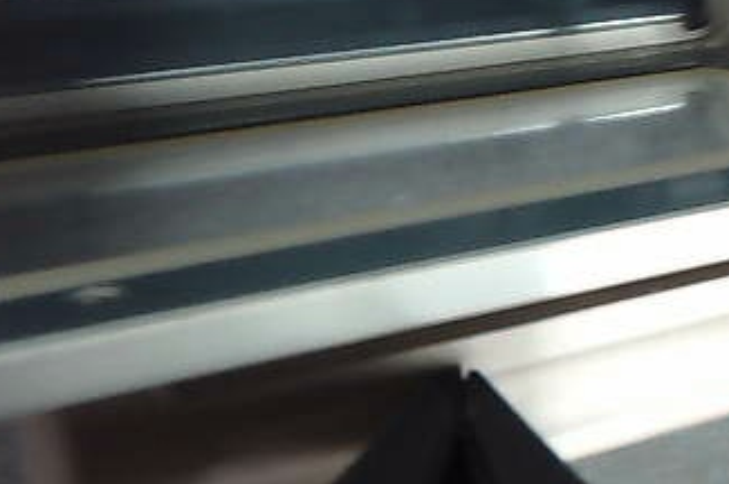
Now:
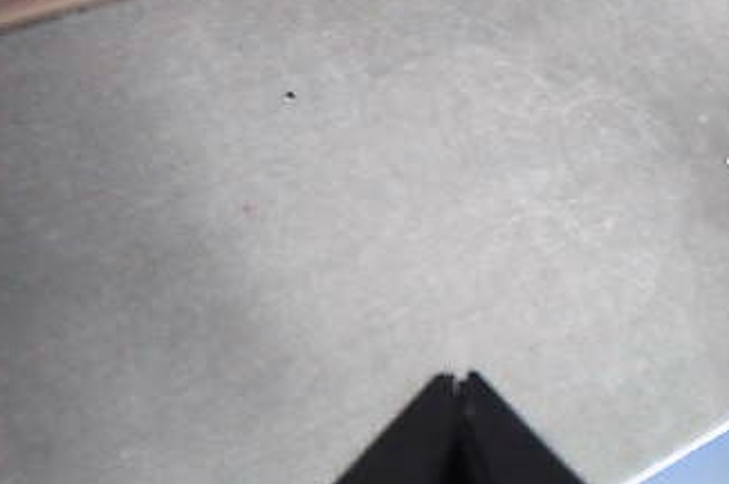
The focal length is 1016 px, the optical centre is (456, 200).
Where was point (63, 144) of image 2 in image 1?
out of view
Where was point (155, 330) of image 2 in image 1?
out of view
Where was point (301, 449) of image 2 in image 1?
out of view
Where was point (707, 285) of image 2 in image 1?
out of view
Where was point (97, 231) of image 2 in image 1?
out of view
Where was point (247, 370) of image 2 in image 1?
out of view
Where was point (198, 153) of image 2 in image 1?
out of view
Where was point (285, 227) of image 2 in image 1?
out of view
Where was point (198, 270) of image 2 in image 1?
out of view
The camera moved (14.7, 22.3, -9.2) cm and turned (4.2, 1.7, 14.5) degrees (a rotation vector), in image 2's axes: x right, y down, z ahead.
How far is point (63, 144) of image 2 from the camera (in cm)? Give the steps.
Match in image 1: out of view, so can't triangulate
Depth ≈ 35.1 cm
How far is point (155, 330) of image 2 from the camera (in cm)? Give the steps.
Match in image 1: out of view, so can't triangulate
Depth ≈ 33.7 cm
